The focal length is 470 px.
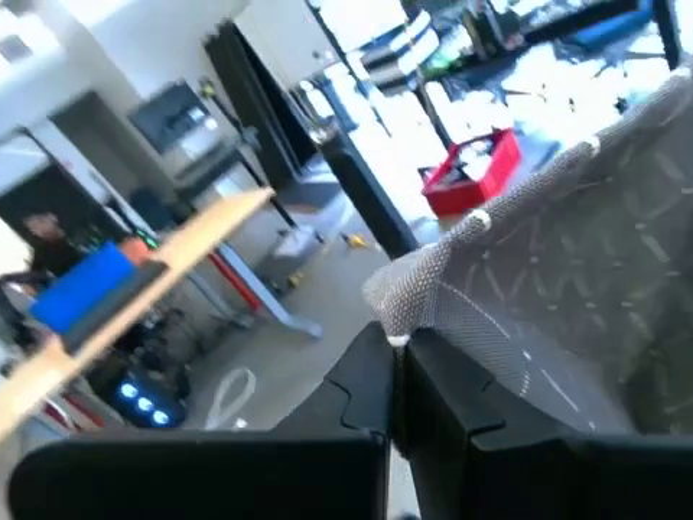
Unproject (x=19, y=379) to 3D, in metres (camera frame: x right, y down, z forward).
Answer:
(-1.591, 0.580, 2.257)

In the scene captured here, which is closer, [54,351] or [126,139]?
[54,351]

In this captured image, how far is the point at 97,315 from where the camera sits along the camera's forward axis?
2294 millimetres

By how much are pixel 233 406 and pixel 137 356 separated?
1423 millimetres

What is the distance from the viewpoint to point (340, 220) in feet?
12.46

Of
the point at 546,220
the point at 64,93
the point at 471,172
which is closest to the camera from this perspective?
the point at 546,220

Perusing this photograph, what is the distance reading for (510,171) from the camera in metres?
2.85

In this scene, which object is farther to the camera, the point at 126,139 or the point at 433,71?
the point at 126,139

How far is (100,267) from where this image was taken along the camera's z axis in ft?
8.81

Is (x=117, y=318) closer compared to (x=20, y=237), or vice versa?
(x=117, y=318)

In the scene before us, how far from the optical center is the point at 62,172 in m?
3.25

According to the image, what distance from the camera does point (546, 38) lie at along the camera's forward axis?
212.0 centimetres

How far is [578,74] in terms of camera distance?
9.380 feet

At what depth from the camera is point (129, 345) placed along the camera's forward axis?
368.8 cm

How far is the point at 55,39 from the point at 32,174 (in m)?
1.33

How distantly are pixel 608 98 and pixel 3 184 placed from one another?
392.6cm

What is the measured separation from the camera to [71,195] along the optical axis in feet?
10.81

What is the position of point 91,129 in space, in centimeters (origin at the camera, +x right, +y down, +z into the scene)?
(-209.8, -107.5, 384.2)

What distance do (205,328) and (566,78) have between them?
3101 mm

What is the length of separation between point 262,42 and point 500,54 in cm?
250.2

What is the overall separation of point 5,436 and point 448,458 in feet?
7.63

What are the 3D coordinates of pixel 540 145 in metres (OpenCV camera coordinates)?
(1.194, -0.706, 2.858)

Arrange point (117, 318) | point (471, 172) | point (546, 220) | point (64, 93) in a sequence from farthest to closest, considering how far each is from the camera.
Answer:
point (64, 93), point (471, 172), point (117, 318), point (546, 220)
